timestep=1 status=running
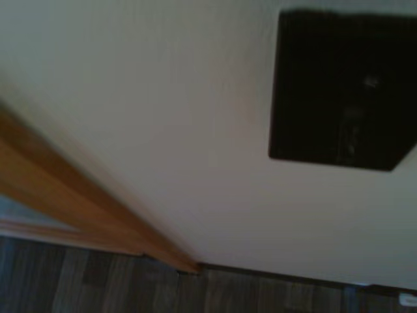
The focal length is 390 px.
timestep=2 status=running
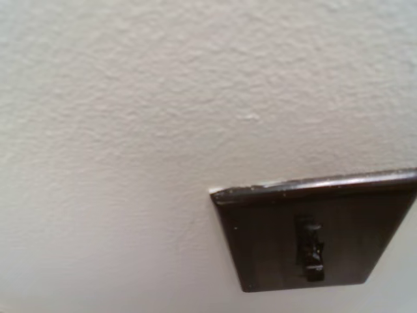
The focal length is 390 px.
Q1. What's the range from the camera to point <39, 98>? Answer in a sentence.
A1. Point <39, 98> is at a depth of 9.9 cm.

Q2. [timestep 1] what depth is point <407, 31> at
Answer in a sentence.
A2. Point <407, 31> sits 11.9 cm from the camera.

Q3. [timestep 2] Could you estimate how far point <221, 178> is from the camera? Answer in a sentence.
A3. The camera sees point <221, 178> at a depth of 12.3 cm.

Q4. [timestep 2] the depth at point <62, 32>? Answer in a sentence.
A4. The estimated depth of point <62, 32> from the camera is 8.7 cm.

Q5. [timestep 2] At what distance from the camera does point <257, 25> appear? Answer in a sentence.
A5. The distance between the lens and point <257, 25> is 8.5 cm.

